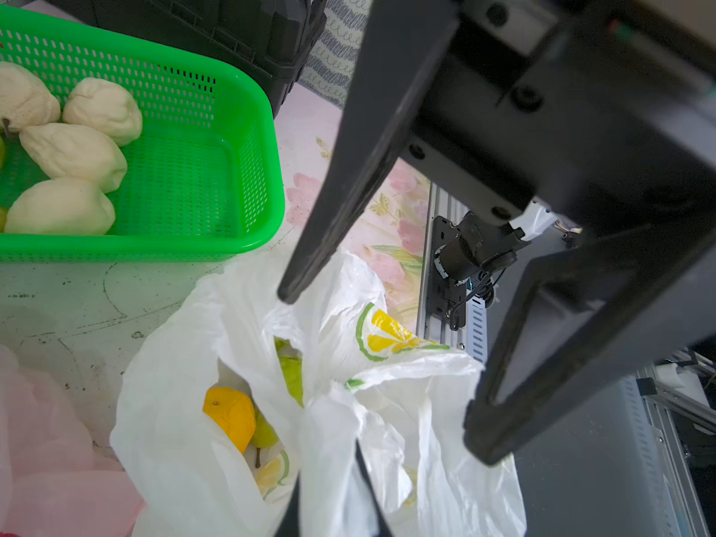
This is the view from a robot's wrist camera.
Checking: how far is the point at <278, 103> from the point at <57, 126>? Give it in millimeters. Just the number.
283
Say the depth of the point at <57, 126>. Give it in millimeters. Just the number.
279
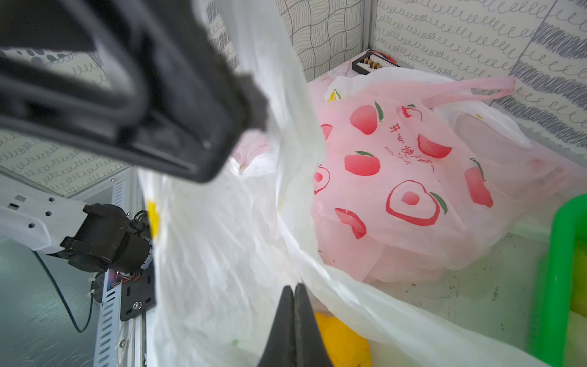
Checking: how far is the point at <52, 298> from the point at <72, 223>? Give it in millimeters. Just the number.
261
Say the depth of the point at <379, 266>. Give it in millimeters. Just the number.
272
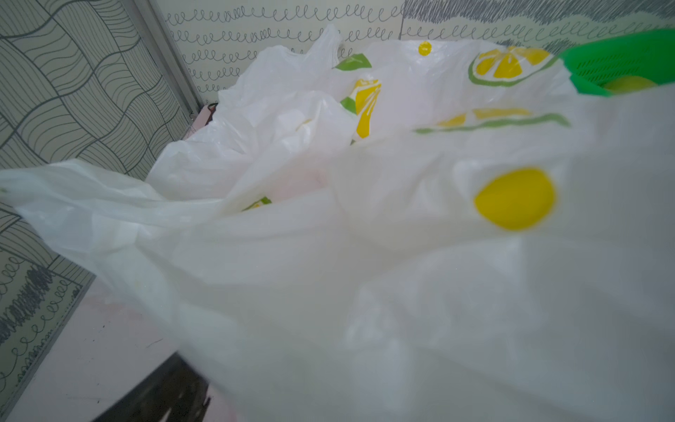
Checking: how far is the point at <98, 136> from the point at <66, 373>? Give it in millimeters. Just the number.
258
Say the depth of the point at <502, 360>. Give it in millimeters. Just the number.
119
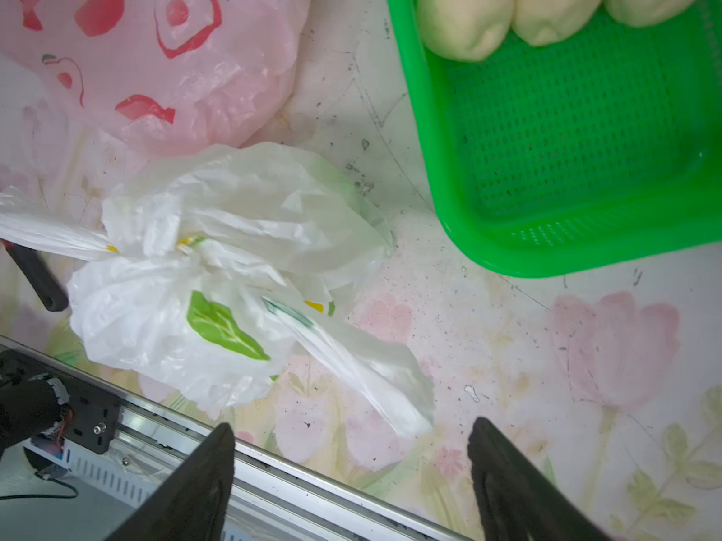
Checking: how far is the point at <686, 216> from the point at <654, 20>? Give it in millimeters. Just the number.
152
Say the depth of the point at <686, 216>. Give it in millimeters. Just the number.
199
